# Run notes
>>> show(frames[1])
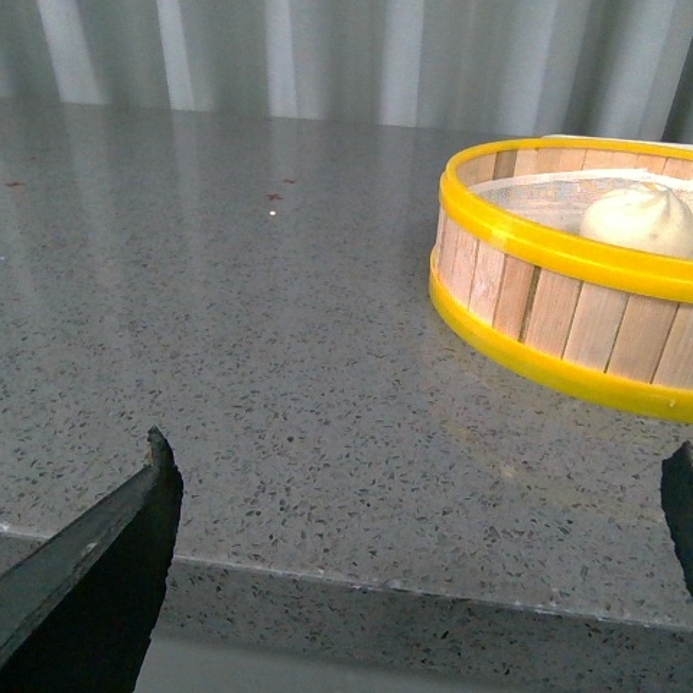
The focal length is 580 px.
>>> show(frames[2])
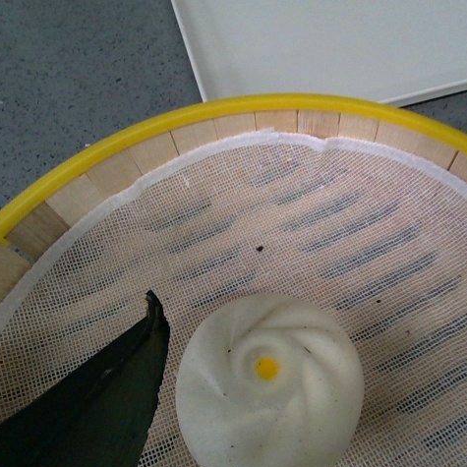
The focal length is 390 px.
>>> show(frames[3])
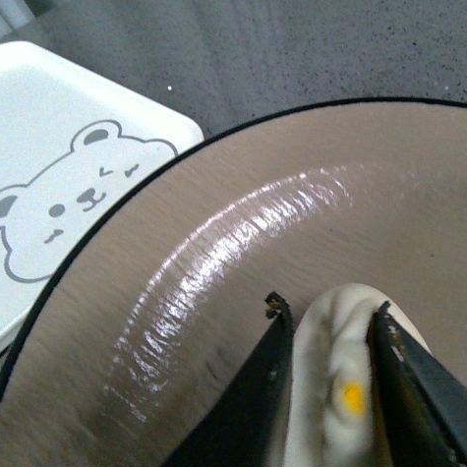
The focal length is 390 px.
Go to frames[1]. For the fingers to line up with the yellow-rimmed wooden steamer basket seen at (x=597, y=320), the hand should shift 8.3 centimetres right.
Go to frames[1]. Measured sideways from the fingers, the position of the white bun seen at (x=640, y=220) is 12.8 centimetres right.
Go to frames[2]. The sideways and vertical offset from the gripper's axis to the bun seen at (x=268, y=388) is 1.5 centimetres left and 1.6 centimetres down.
